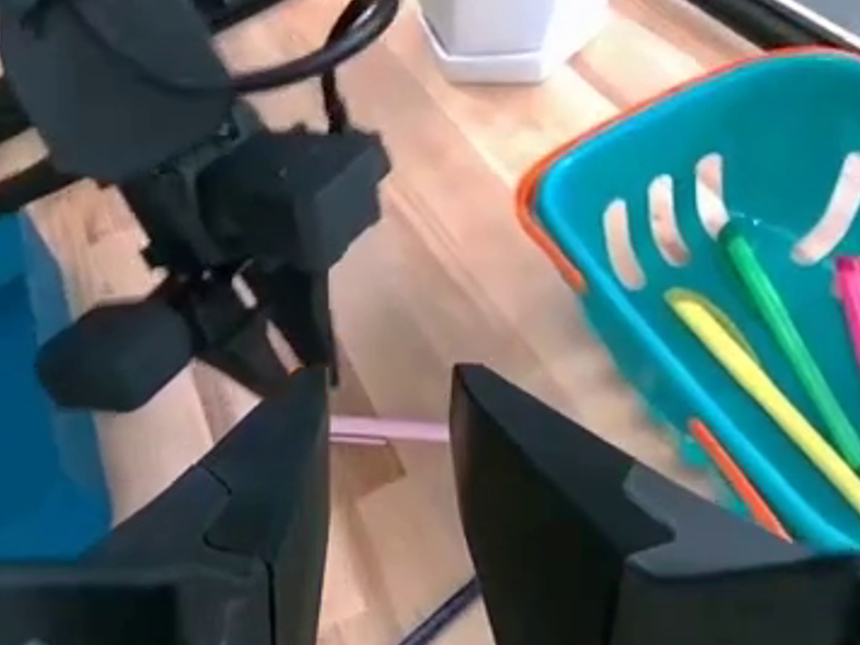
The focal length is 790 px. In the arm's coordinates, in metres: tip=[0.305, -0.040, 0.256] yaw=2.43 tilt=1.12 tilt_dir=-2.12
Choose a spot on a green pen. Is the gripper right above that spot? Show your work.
Green pen: pixel (730, 237)
Spot straight below the gripper: below the image
Gap right in the image ≈ 0.128 m
Gap up in the image ≈ 0.221 m
Image right, in the arm's axes = (cos(yaw), sin(yaw)) = (cos(2.43), sin(2.43)) = (-0.757, 0.653)
Image up, in the arm's axes = (-sin(yaw), cos(yaw)) = (-0.653, -0.757)
Move = gap right · image right + gap up · image up = 0.128 · (-0.757, 0.653) + 0.221 · (-0.653, -0.757) = (-0.241, -0.084) m
Target = tip + move = (0.305, -0.040) + (-0.241, -0.084) = (0.064, -0.124) m
Distance to move = √((-0.241)² + (-0.084)²) = 0.255 m
Lined up (within 0.02 m)? 0.255 ≥ 0.02, so no
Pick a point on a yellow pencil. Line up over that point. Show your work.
Yellow pencil: pixel (699, 317)
Spot straight below the gripper: below the image
Gap right in the image ≈ 0.100 m
Gap up in the image ≈ 0.178 m
Image right, in the arm's axes = (cos(yaw), sin(yaw)) = (cos(2.43), sin(2.43)) = (-0.757, 0.653)
Image up, in the arm's axes = (-sin(yaw), cos(yaw)) = (-0.653, -0.757)
Move = gap right · image right + gap up · image up = 0.100 · (-0.757, 0.653) + 0.178 · (-0.653, -0.757) = (-0.192, -0.069) m
Target = tip + move = (0.305, -0.040) + (-0.192, -0.069) = (0.113, -0.109) m
Distance to move = √((-0.192)² + (-0.069)²) = 0.204 m
Already lined up (within 0.02 m)? 0.204 ≥ 0.02, so no
